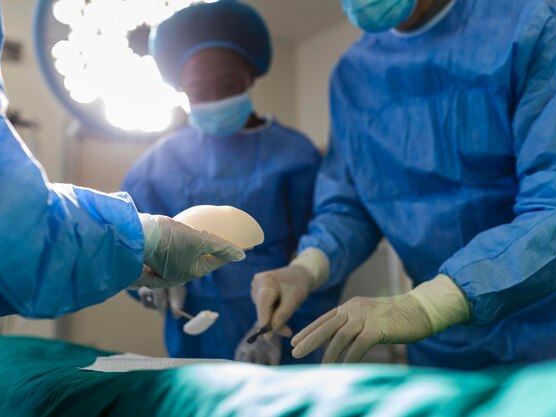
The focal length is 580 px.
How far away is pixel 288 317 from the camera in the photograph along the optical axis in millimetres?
1149

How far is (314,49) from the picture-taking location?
331cm

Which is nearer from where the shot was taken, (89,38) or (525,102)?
(525,102)

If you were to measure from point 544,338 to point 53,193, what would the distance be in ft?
2.92

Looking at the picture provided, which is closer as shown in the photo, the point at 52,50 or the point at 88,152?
the point at 52,50

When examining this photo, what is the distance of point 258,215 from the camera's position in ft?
4.50

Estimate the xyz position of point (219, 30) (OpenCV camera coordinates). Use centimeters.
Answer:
(-15, -45, 147)

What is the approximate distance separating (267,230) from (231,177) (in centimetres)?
18

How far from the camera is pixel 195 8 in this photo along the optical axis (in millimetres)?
1443

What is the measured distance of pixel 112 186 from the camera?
8.27 feet

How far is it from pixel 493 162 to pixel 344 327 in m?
0.48

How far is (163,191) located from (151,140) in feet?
2.43

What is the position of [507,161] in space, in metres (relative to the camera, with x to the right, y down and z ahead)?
(0.45, -0.09, 1.13)

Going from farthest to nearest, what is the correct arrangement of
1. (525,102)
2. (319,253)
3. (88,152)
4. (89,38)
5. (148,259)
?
1. (88,152)
2. (89,38)
3. (319,253)
4. (525,102)
5. (148,259)

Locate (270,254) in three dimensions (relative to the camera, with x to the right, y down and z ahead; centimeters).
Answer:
(-2, 12, 150)

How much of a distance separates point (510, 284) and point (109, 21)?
46.9 inches

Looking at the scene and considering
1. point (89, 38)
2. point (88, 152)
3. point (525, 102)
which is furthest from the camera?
point (88, 152)

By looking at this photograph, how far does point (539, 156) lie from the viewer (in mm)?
999

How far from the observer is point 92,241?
0.65m

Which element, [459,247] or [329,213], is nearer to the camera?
[459,247]

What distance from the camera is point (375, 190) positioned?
1306 millimetres

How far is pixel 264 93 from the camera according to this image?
3.31m

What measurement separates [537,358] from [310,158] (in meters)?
0.77
